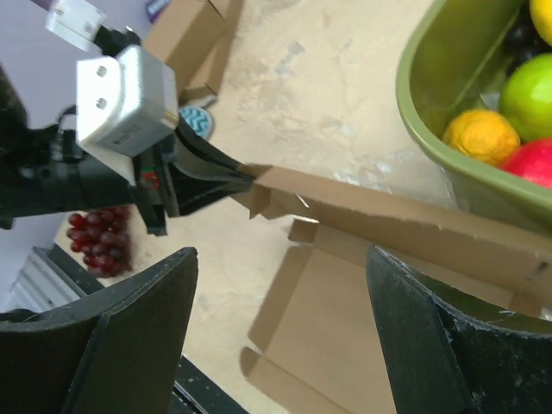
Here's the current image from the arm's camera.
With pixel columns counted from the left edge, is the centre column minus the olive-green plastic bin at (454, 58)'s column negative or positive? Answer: negative
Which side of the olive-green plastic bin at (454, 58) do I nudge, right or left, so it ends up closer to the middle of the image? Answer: right
